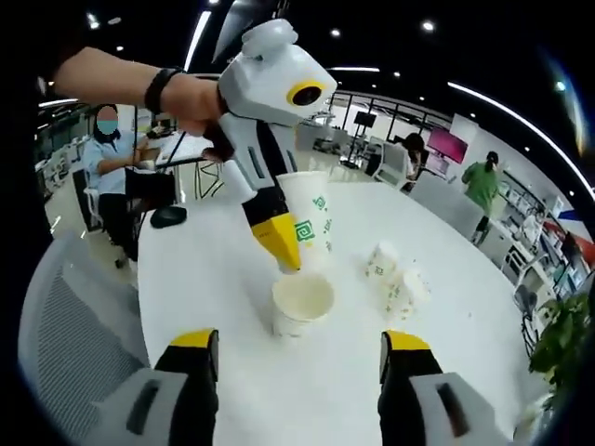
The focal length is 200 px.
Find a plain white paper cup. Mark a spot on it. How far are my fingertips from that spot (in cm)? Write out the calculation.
Where the fingertips would meet: at (315, 318), depth ≈ 12.8 cm
Plain white paper cup: at (304, 295), depth ≈ 22.6 cm
Ahead = object depth - fingertip depth = 22.6 - 12.8 = 9.8 cm
Right of the fingertips ≈ -0.5 cm
Down from the fingertips ≈ 1.2 cm
Total distance = sqrt(ahead^2 + right^2 + down^2) = sqrt(9.8^2 + (-0.5)^2 + 1.2^2) = 9.9 cm
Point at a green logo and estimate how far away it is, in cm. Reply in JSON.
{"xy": [304, 231], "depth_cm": 15.8}
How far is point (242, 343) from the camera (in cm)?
23.2
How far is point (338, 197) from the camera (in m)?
0.70
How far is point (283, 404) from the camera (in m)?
0.17
